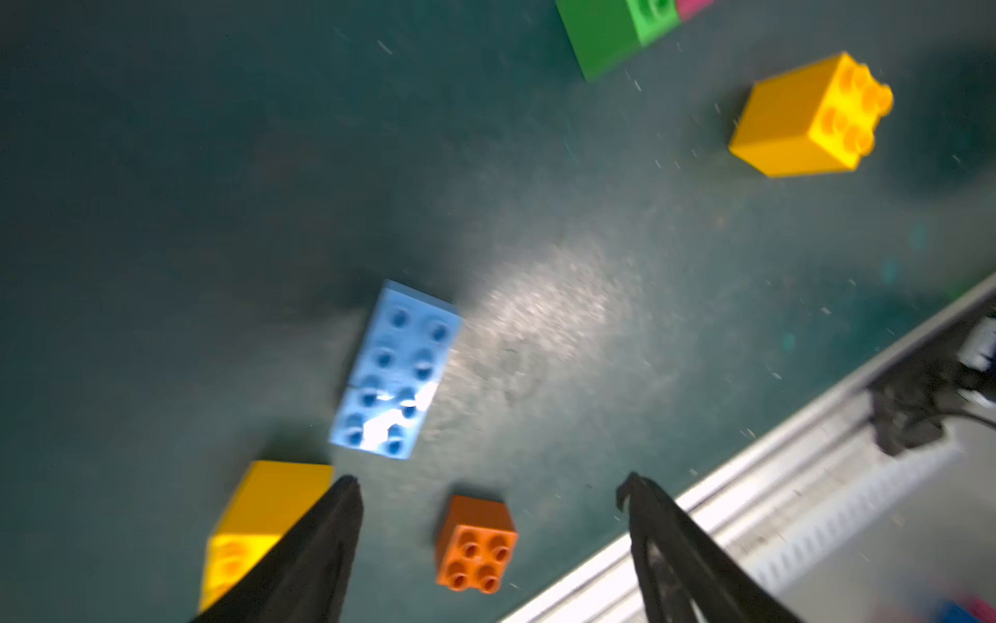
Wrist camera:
Q: To crop this photo so the green brick at pixel [610, 27] is cut out but the blue brick at pixel [399, 366] stays in, which side should be trimmed: right or left?
A: right
Q: Someone told to hand over the right one of the yellow cube at pixel [814, 111] and the blue brick at pixel [399, 366], as seen in this photo, gives the yellow cube at pixel [814, 111]. Was that wrong?
A: no
Q: Asked to hand over the right-hand one of the two as seen in the picture, which would you give, the yellow cube at pixel [814, 111] or the green brick at pixel [610, 27]?
A: the yellow cube
